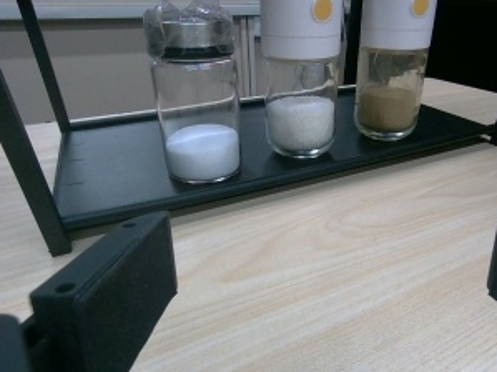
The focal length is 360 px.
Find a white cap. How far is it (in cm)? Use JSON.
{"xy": [396, 20], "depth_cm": 27.9}
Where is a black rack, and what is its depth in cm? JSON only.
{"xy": [115, 186], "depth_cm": 25.9}
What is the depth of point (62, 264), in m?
0.199
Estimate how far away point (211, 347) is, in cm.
15.4
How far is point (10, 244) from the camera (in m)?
0.214
